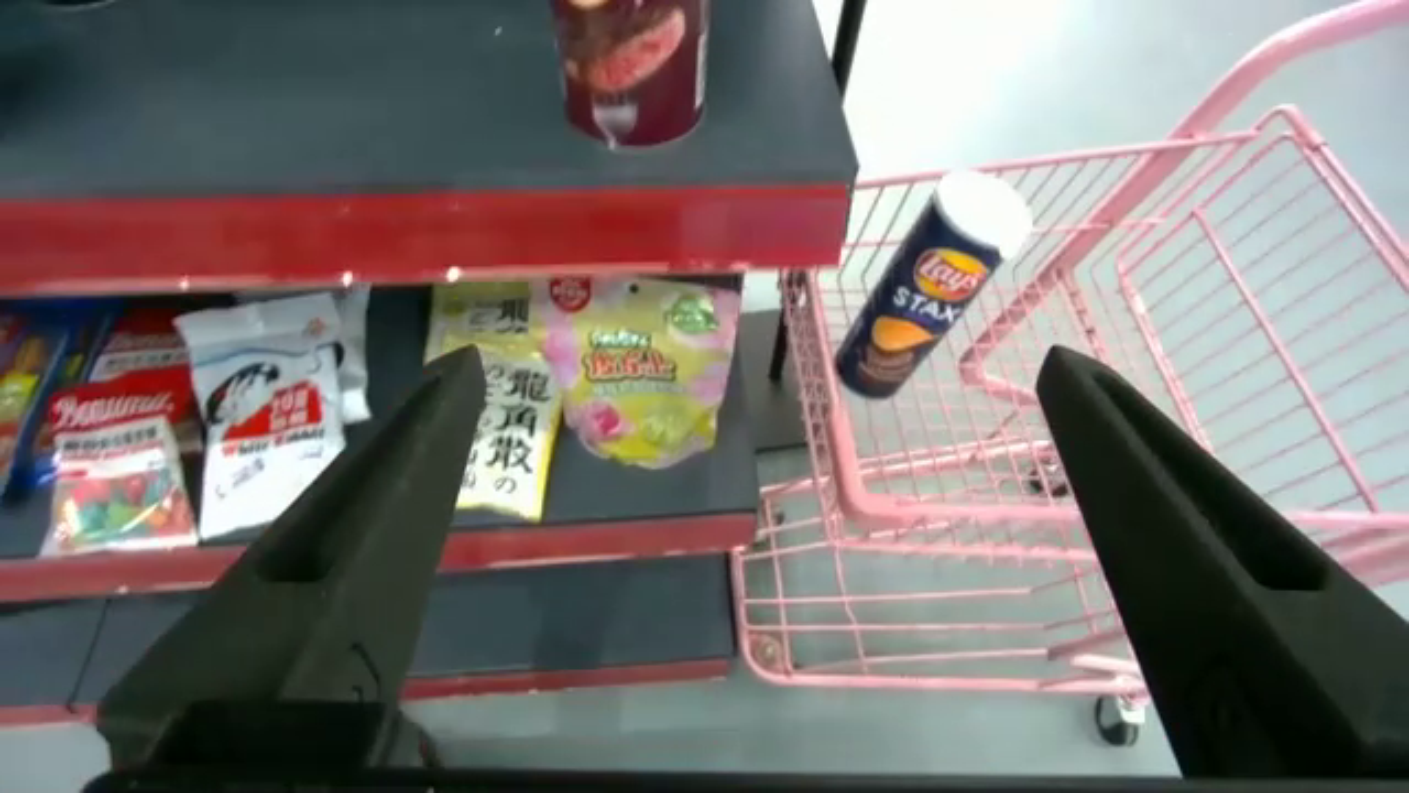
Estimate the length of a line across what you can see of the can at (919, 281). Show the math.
Real size ~ 6.3 cm
Edge pixels: (889, 262), (962, 307)
Size in the image = sqrt((962 - 889)**2 + (307 - 262)**2) = 86 px
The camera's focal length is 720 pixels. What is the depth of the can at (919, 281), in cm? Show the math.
Distance from the camera = focal length * real size / size in the image = 720 * 6.3 / 86 = 52.7 cm
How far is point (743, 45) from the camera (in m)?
0.371
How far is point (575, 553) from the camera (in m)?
0.701
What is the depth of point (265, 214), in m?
0.311
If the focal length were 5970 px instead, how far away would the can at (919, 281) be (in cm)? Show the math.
Distance from the camera = focal length * real size / size in the image = 5970 * 6.3 / 86 = 437.3 cm
